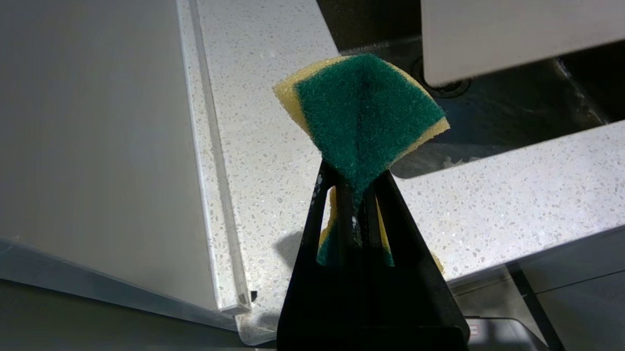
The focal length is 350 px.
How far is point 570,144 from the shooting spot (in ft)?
1.078

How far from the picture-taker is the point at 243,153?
35.1 centimetres

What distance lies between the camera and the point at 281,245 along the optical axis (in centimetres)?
30.8

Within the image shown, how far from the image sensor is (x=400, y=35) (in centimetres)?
71.1

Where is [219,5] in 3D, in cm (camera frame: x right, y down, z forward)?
(-12.3, -22.7, 46.1)

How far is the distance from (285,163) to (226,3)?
0.866 ft

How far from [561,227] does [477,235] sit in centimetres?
7.5

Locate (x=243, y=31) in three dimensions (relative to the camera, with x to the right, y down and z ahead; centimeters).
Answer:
(-8.7, -18.2, 43.7)

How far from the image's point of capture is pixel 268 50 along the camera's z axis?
0.419m

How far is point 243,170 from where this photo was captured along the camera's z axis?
1.121 ft

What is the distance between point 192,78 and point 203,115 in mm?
58

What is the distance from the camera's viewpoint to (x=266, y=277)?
0.296m

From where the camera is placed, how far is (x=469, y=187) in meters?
0.315

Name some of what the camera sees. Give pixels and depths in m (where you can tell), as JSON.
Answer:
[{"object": "green-and-yellow sponge", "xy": [361, 119]}, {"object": "worktop", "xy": [512, 191], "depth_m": 0.311}]

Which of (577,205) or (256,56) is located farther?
(256,56)

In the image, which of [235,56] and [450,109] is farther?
[450,109]

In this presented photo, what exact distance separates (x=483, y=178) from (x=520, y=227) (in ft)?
0.174

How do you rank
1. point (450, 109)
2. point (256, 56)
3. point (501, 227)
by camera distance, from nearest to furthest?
point (501, 227) → point (256, 56) → point (450, 109)
